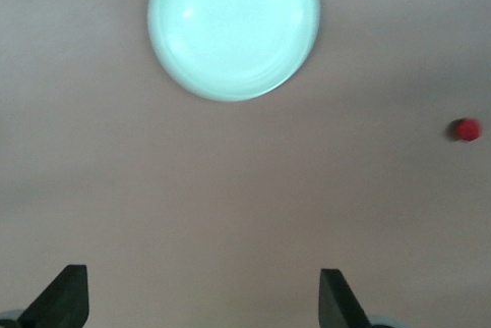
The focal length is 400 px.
The plate at (236, 9) sits 49.2 cm from the camera.
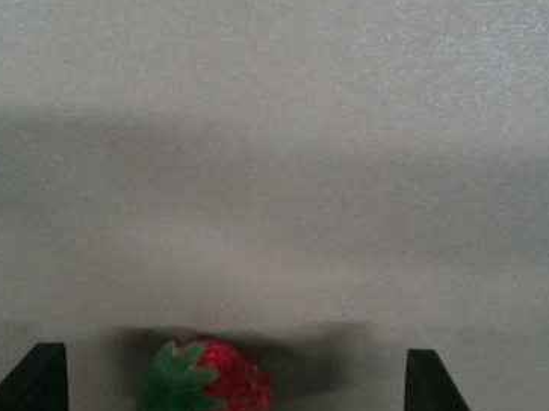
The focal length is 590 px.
The strawberry at (203, 395) sits 15.0 cm from the camera.
